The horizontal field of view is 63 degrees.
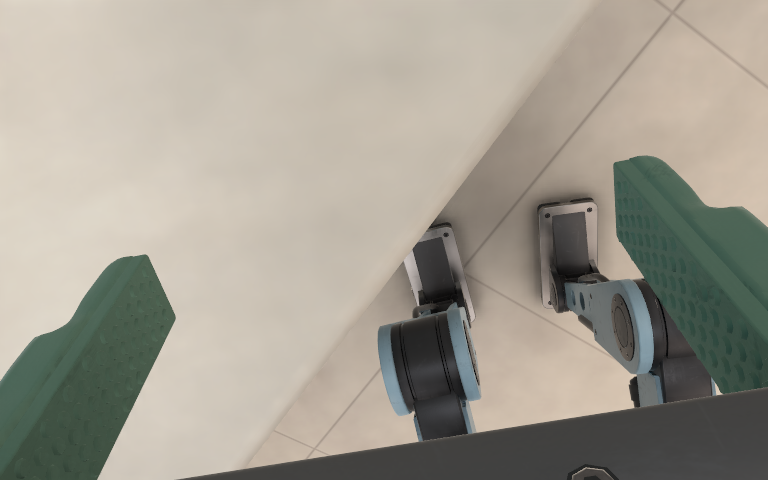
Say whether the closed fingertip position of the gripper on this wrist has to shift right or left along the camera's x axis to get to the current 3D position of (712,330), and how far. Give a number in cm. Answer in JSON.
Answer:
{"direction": "right", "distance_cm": 5.4}

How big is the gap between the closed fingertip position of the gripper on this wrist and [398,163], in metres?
0.068

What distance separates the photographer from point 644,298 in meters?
0.595

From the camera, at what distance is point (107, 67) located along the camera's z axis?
0.199 m

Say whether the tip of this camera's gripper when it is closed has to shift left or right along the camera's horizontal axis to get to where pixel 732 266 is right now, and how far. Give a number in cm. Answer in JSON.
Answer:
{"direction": "right", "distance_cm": 5.6}

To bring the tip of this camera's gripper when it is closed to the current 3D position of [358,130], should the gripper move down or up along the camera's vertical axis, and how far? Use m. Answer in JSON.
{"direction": "up", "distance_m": 0.037}

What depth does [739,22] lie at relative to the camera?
0.883m

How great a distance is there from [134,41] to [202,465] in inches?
7.32

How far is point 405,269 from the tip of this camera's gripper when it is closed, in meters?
0.902

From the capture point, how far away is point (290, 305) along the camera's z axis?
9.56 inches

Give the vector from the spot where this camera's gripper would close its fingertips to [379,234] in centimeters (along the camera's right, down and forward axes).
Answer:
(-0.1, -0.3, 7.5)

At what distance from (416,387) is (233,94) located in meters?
0.454

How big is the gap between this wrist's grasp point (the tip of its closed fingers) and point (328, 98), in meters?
0.071

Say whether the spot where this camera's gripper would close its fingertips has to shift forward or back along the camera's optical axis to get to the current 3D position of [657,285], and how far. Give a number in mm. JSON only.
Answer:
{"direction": "back", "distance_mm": 26}

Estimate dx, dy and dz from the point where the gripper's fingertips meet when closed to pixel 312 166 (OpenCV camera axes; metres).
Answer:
(-0.023, -0.026, 0.062)

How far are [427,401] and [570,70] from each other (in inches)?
21.67

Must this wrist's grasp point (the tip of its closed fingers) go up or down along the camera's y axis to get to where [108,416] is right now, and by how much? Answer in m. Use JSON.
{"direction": "down", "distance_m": 0.034}

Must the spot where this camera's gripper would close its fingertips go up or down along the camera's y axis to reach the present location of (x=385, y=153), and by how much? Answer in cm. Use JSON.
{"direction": "up", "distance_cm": 3.0}

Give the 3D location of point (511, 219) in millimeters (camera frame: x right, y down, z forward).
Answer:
(208, -33, 1032)

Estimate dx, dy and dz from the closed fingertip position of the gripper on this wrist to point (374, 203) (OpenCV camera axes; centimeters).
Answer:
(-0.2, -1.4, 6.9)
